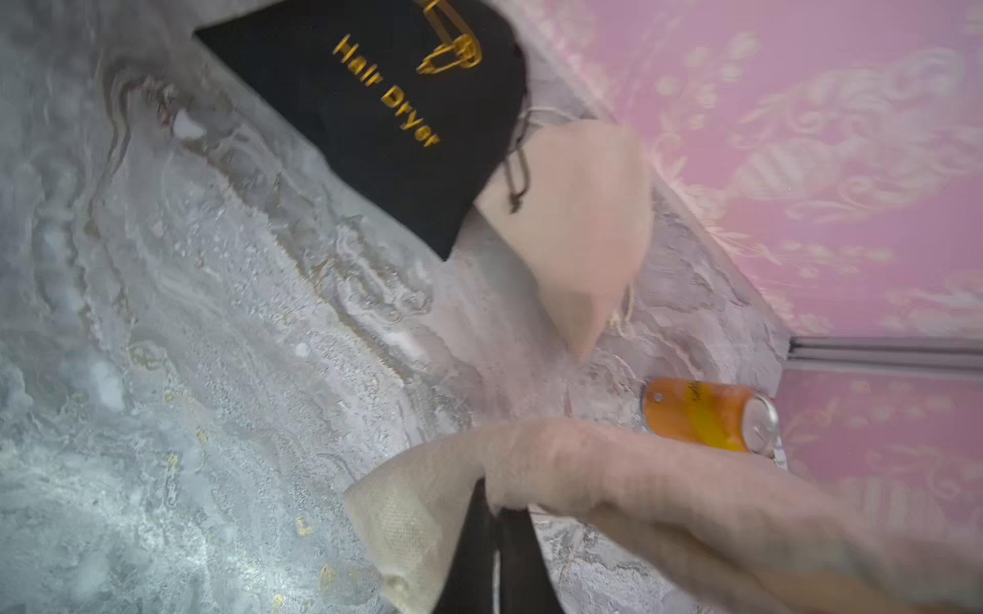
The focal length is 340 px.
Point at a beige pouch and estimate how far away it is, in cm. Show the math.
Pixel: (578, 231)
Edge pixels: (532, 135), (629, 283)
Size in pixels = √((629 - 532)² + (283 - 135)²) = 177 px
True size ≈ 16.5 cm
Depth = focal length × true size / size in pixels = 340 × 16.5 / 177 = 31.7 cm
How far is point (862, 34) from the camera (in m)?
0.283
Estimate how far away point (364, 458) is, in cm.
28.6
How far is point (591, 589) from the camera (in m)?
0.364
